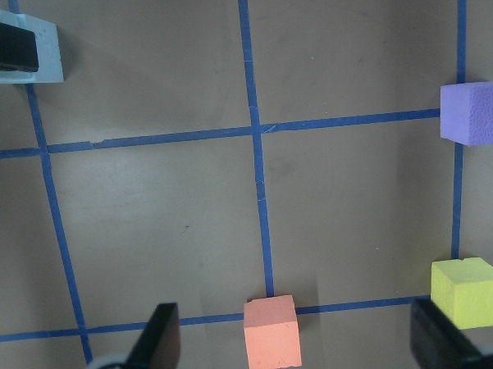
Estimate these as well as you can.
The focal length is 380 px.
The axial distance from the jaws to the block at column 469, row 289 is 254 mm.
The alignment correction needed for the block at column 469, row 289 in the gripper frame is 216 mm to the right and 101 mm down.
